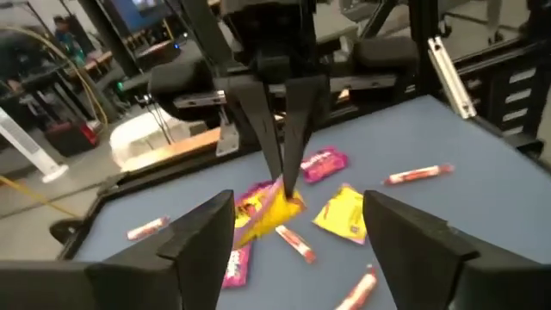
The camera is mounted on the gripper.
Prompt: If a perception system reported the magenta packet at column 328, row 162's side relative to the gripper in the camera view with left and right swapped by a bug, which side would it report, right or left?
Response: left

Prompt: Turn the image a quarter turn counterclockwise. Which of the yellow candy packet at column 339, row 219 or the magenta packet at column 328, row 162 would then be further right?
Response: the yellow candy packet

